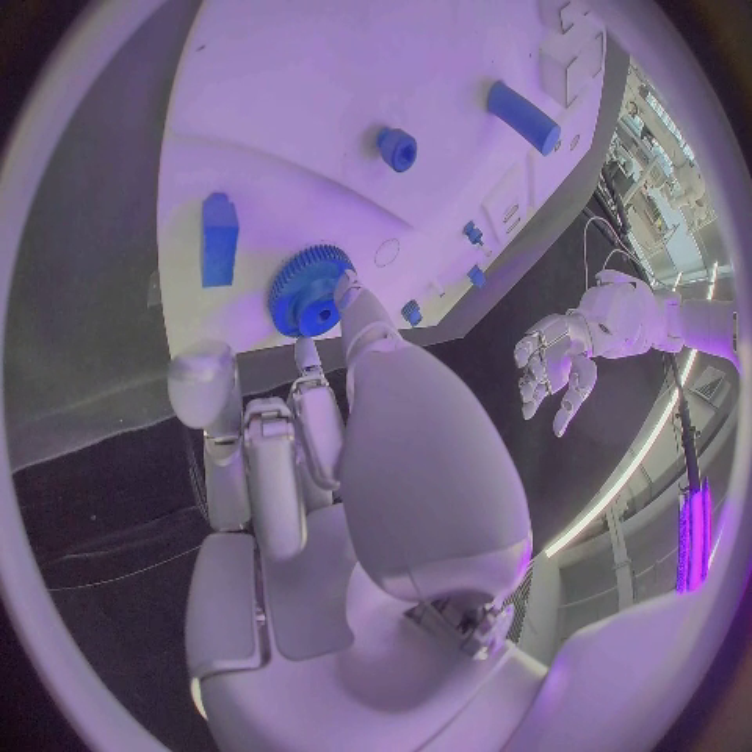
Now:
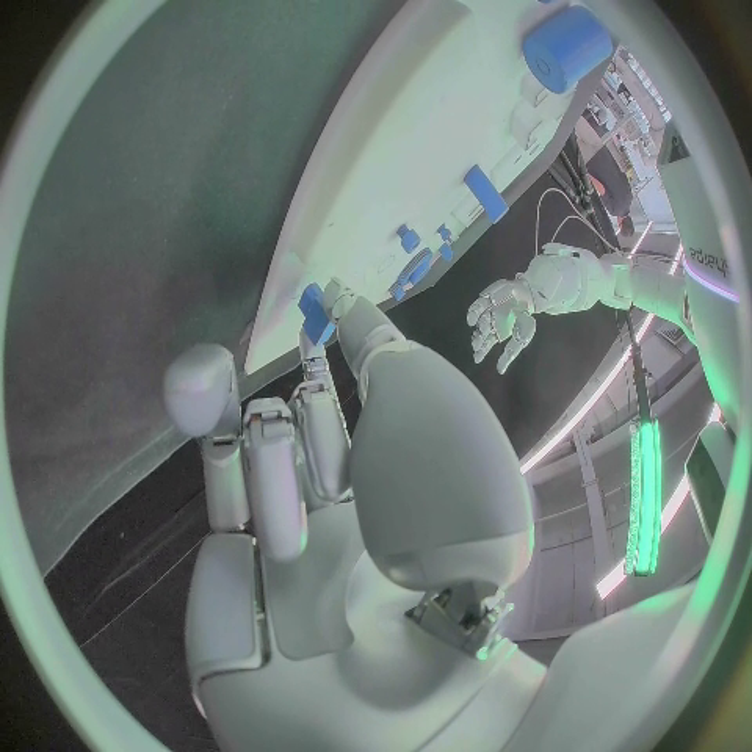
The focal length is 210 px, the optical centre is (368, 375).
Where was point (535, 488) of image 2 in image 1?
[561, 570]
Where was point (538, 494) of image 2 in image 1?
[564, 578]
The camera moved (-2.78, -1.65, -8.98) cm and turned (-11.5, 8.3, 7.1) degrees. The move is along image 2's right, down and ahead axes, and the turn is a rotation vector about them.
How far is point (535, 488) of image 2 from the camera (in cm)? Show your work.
In image 1: (561, 570)
Lens distortion: too large to triangulate
Estimated depth ≈ 185.6 cm
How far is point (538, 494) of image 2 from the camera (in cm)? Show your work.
In image 1: (564, 578)
Lens distortion: too large to triangulate
Estimated depth ≈ 184.1 cm
